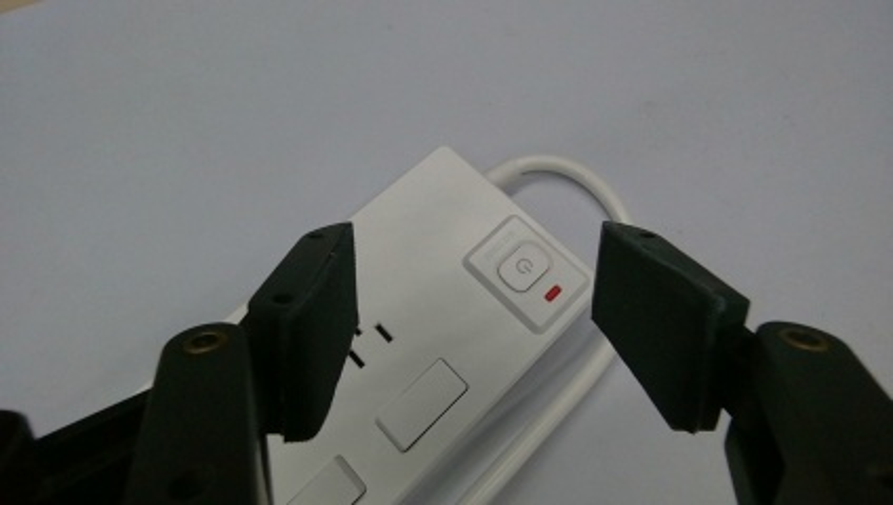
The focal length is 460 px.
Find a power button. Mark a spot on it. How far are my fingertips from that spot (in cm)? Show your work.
Where the fingertips would meet: pixel (487, 260), depth ≈ 11.2 cm
Power button: pixel (525, 266), depth ≈ 16.4 cm
Forward = object depth − fingertip depth = 16.4 − 11.2 = 5.2 cm
Right of the fingertips ≈ 1.8 cm
Down from the fingertips ≈ 0.3 cm
Distance = √(forward² + right² + down²) = √(5.2² + 1.8² + 0.3²) = 5.5 cm
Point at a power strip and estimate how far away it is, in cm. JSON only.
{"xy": [474, 289], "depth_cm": 16.3}
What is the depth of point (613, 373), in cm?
17.5
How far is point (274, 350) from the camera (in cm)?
7.3
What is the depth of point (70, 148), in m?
0.221
